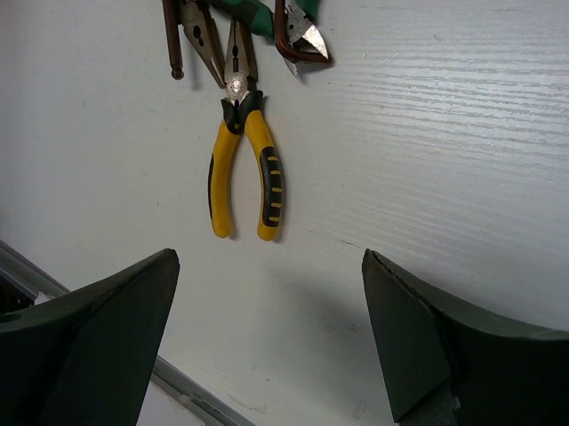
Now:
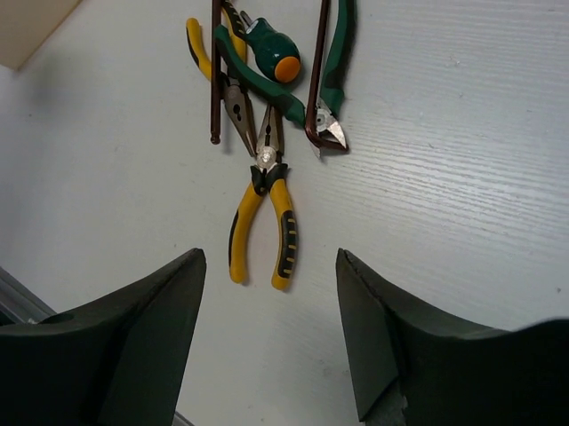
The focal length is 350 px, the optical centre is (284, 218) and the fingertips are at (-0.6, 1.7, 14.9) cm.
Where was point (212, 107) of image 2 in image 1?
[168, 34]
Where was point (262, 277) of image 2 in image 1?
[249, 228]
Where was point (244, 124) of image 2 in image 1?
[207, 49]
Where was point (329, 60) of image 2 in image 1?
out of view
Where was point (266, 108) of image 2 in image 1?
[230, 25]
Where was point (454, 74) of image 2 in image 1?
out of view
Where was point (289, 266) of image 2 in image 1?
[275, 213]
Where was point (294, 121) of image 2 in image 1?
[263, 34]
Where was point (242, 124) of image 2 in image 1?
[205, 50]
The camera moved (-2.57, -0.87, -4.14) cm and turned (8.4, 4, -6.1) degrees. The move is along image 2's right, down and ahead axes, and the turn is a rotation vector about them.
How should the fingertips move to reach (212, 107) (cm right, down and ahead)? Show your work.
In image 1: (168, 34)
Lens distortion: small
Without the rotation = (168, 34) rotated by (-8.4, -4, 6.1) degrees = (166, 80)
Shift in x = 166 - 212 = -46 px
Pixels from centre = 166 - 284 = -118 px
Depth = (focal length · move right - pixels from centre · move ahead) / shift = (350 · (-2.57) - (-118) · (-4.14)) / (-46) = (-899.5 - 488.52) / (-46) = -1388.02 / (-46) = 30.2 cm
Right of the camera = (x - centre x) · depth / focal length = (212 - 284) · 30.2 / 350 = -6.2 cm
Down from the camera = (y - centre y) · depth / focal length = (107 - 218) · 30.2 / 350 = -9.6 cm
Offset = (right, down, depth) - fingertips = (-6.2, -9.6, 30.2) - (-0.6, 1.7, 14.9) = (-5.6, -11.3, 15.3) cm
Is that point where the fingertips would close? no
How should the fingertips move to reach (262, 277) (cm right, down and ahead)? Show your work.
In image 1: (249, 228)
Lens distortion: small
Without the rotation = (249, 228) rotated by (-8.4, -4, 6.1) degrees = (220, 275)
Shift in x = 220 - 262 = -42 px
Pixels from centre = 220 - 284 = -64 px
Depth = (focal length · move right - pixels from centre · move ahead) / shift = (350 · (-2.57) - (-64) · (-4.14)) / (-42) = (-899.5 - 264.96) / (-42) = -1164.46 / (-42) = 27.7 cm
Right of the camera = (x - centre x) · depth / focal length = (262 - 284) · 27.7 / 350 = -1.7 cm
Down from the camera = (y - centre y) · depth / focal length = (277 - 218) · 27.7 / 350 = 4.7 cm
Offset = (right, down, depth) - fingertips = (-1.7, 4.7, 27.7) - (-0.6, 1.7, 14.9) = (-1.1, 3.0, 12.8) cm
Is that point where the fingertips would close? no
